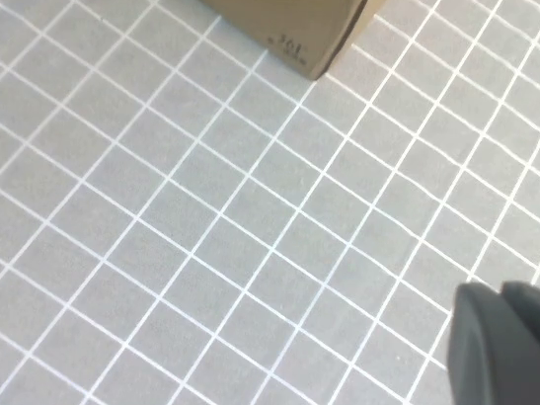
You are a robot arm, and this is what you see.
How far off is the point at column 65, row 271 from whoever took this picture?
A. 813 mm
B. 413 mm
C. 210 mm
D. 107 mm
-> B
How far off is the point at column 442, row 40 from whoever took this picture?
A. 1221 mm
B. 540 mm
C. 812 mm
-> B
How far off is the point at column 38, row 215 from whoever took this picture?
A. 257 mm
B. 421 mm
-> B
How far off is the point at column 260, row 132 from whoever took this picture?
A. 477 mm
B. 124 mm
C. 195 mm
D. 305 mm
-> A
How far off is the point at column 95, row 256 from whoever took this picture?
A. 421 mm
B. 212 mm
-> A
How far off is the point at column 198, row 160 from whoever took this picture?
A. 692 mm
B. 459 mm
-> B
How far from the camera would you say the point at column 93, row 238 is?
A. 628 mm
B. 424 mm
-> B
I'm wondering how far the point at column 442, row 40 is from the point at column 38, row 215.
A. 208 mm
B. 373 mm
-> B
